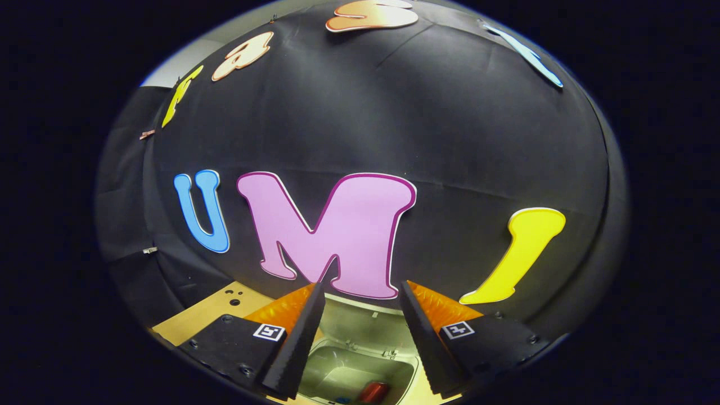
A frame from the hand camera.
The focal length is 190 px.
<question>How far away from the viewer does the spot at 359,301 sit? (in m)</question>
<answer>Relative to the camera, the spot at 359,301 sits at a depth of 0.371 metres.</answer>
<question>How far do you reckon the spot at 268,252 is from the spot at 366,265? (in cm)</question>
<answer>Taking depth into account, the spot at 268,252 and the spot at 366,265 are 23.8 centimetres apart.</answer>
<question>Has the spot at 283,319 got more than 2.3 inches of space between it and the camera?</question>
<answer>Yes.</answer>
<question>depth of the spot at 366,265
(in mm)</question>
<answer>Measured from the camera, the spot at 366,265 is 316 millimetres away.</answer>
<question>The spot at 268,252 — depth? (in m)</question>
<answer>The spot at 268,252 lies at roughly 0.378 metres from the camera.</answer>
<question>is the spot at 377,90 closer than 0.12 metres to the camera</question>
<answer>No.</answer>
